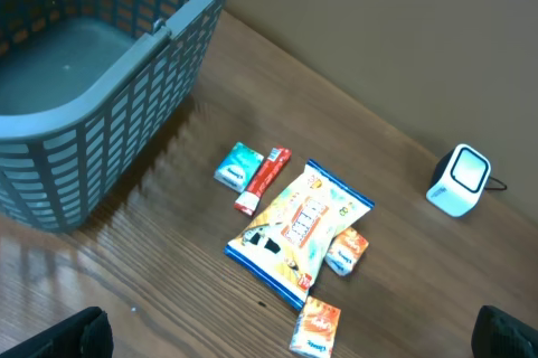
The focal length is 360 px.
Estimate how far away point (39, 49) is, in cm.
54.6
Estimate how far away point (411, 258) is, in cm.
65.4
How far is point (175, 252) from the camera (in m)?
0.50
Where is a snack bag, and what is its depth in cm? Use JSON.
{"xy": [281, 246], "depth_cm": 53.8}
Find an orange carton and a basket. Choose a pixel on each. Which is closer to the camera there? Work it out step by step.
Orange carton: pixel (315, 330), depth ≈ 49.3 cm
Basket: pixel (66, 69), depth ≈ 54.7 cm
Comparison: 49.3 < 54.7
Closer to the camera: orange carton
